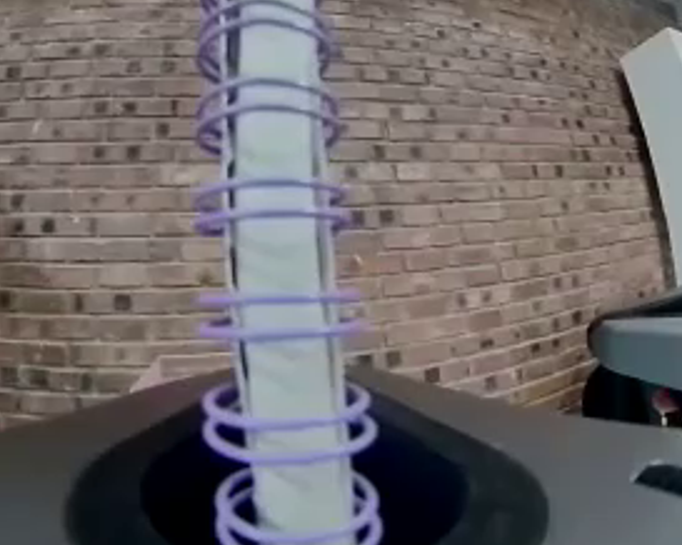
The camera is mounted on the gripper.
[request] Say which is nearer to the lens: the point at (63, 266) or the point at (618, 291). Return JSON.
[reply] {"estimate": "point at (63, 266)"}
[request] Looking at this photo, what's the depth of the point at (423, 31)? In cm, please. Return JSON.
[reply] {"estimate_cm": 102.2}
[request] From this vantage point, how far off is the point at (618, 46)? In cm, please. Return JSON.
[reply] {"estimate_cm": 133.2}
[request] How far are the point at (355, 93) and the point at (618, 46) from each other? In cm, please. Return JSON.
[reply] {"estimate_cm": 140.5}
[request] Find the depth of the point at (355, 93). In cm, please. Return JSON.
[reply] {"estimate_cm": 94.8}
